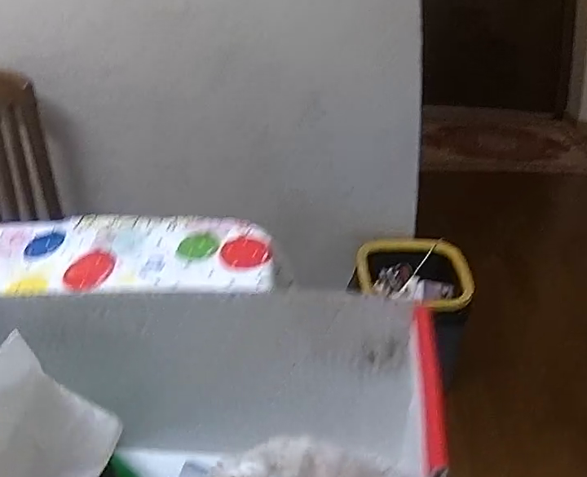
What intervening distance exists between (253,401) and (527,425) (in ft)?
3.776

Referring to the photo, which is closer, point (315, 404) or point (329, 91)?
point (315, 404)

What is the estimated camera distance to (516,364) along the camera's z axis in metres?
1.412

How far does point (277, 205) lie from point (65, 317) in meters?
1.051

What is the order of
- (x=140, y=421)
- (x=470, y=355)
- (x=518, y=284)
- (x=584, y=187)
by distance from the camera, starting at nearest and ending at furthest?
(x=140, y=421) → (x=470, y=355) → (x=518, y=284) → (x=584, y=187)

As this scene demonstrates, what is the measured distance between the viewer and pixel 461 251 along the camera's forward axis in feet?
6.025

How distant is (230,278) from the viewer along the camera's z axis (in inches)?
17.71

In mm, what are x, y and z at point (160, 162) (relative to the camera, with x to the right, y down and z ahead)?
(-272, -164, 1248)

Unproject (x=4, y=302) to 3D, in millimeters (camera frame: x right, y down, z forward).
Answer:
(-137, 26, 267)

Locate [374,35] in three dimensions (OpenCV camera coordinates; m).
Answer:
(0.161, -0.397, 1.128)

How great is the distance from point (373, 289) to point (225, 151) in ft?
1.362

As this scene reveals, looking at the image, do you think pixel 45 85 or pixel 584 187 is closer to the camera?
pixel 45 85

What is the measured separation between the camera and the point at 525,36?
103.50 inches

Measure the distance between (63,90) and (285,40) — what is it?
17.65 inches

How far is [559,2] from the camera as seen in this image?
2534 millimetres

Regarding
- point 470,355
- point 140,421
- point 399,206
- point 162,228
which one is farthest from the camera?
point 470,355

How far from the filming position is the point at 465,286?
1188 mm

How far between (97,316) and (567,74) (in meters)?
2.952

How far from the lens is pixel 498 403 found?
130.8 centimetres

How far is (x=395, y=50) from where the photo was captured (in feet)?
3.751

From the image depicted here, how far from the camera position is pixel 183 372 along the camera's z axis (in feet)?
0.916

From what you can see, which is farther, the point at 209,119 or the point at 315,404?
the point at 209,119

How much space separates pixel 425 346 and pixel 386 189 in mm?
1089
